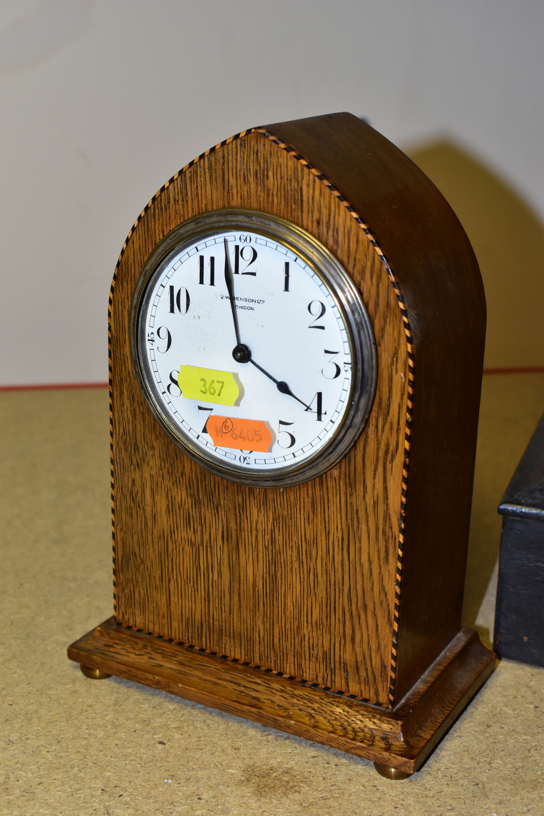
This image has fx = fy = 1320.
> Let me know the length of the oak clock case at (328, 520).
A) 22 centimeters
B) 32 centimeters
A
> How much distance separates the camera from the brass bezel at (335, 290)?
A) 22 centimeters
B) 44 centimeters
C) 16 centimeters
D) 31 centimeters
B
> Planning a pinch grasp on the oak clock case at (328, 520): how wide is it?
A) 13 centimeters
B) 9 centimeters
A
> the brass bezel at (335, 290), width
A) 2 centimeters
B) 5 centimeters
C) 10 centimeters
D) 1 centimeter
C
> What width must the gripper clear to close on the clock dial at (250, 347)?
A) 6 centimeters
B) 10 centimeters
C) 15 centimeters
B
